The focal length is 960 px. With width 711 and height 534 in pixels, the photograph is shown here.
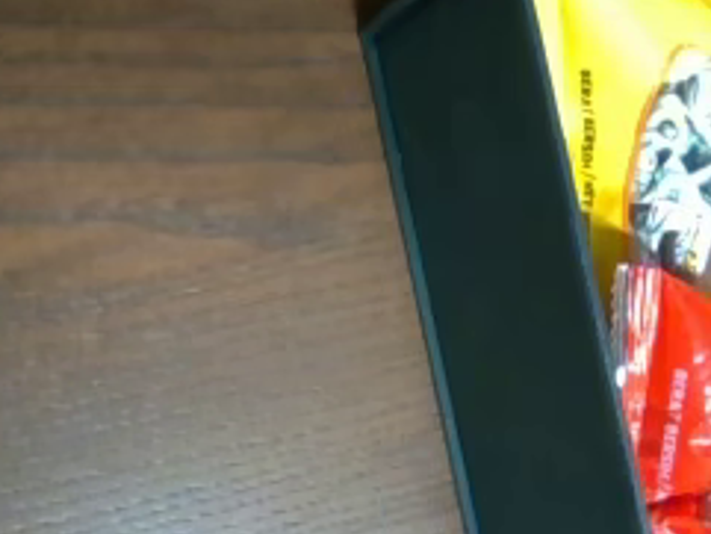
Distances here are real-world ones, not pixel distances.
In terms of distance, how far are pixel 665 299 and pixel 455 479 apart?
84 mm

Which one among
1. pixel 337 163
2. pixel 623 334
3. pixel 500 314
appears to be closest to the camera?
pixel 623 334

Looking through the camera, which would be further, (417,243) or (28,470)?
(417,243)

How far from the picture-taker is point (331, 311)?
0.25 metres

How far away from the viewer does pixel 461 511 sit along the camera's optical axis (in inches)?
10.20

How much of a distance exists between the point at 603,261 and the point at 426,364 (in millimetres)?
66

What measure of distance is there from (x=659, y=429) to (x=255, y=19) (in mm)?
140

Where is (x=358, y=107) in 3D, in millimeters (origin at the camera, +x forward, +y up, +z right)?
(255, 43, 1)

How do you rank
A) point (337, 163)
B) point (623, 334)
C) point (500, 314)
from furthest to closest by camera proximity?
point (337, 163)
point (500, 314)
point (623, 334)

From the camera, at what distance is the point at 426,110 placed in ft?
0.78

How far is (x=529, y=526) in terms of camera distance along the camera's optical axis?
9.25 inches

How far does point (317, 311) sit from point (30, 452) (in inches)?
2.95

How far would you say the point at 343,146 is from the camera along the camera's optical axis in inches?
9.97

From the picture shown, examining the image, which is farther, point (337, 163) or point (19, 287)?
point (337, 163)

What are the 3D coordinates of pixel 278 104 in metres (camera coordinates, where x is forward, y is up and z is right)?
(0.248, 0.042, -0.020)

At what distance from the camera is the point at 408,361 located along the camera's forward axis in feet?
0.84

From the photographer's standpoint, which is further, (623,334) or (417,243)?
(417,243)

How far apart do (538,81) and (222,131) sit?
88mm

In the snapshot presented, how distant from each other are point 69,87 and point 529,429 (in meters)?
0.14

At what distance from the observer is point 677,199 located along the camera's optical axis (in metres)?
0.21

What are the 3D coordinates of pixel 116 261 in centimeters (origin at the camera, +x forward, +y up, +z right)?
(23.5, 0.2, -5.7)

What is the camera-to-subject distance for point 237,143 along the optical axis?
24.4 cm

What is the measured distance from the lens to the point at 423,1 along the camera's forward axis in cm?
22.6
